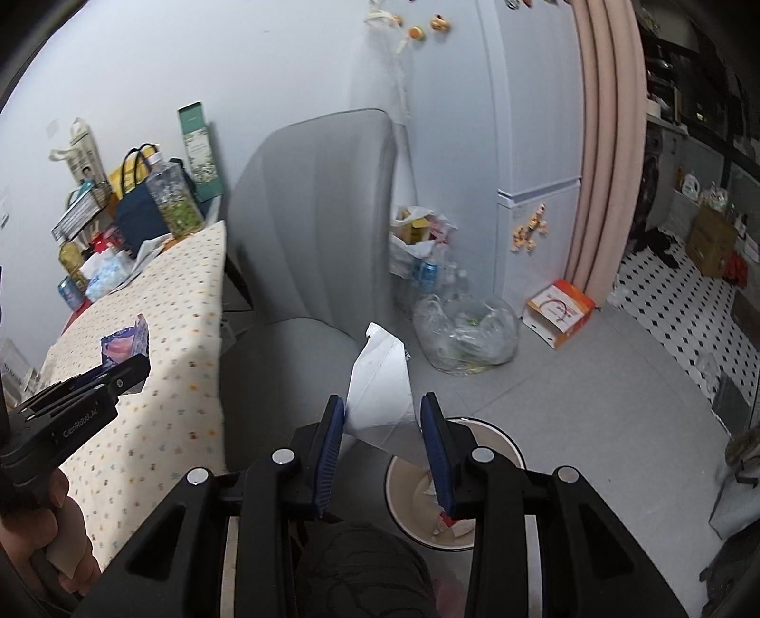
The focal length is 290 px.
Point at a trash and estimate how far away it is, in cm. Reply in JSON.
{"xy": [465, 335], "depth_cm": 93.1}
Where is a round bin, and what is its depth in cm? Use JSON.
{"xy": [399, 475], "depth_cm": 50.5}
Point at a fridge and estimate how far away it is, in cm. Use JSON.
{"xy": [494, 89], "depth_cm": 52.4}
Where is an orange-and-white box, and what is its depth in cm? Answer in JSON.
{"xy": [558, 312], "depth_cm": 101.1}
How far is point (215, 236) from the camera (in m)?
0.516
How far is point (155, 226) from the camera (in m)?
0.563
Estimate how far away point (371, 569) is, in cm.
25.2
